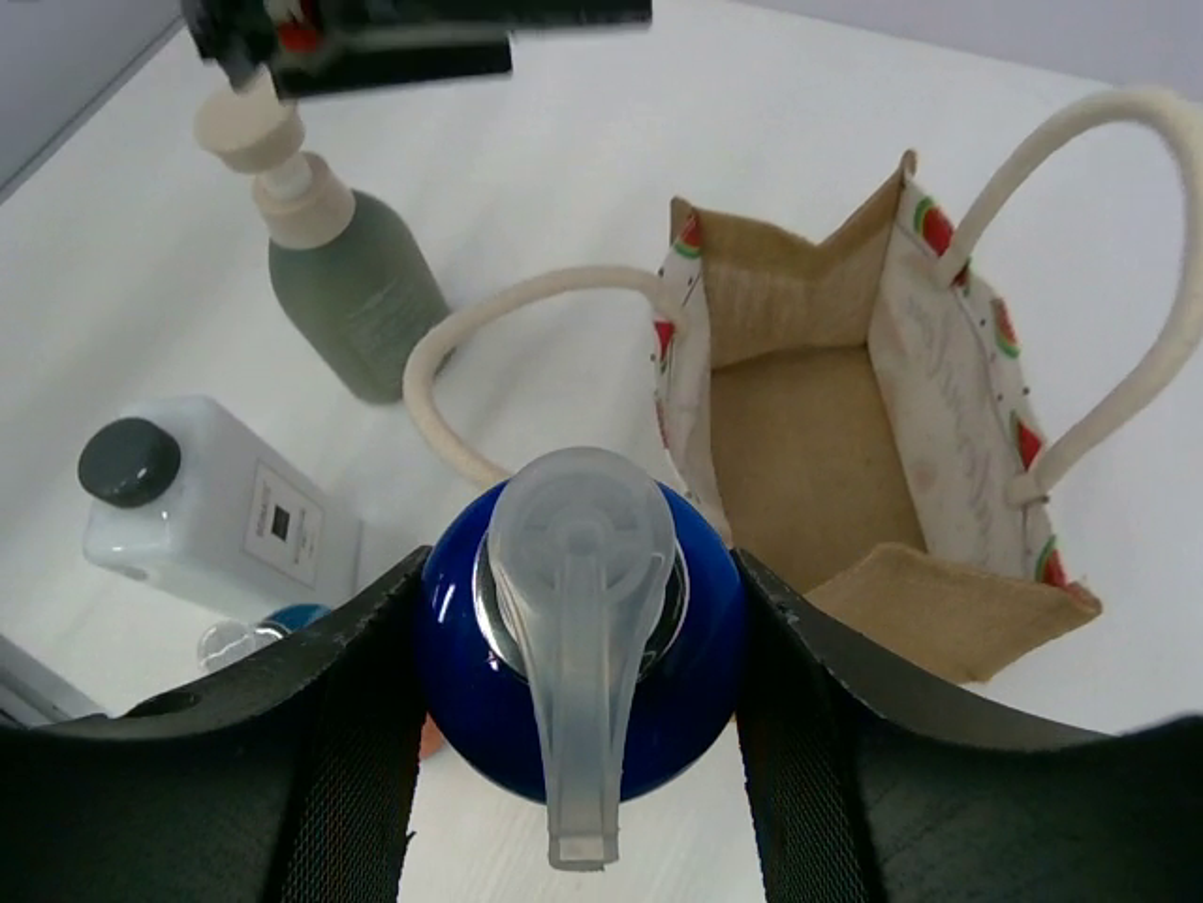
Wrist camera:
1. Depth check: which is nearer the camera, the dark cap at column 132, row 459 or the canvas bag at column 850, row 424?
dark cap
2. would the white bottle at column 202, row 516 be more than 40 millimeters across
yes
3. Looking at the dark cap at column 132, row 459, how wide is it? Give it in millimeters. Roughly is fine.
35
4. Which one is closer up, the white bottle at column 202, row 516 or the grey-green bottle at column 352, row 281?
white bottle
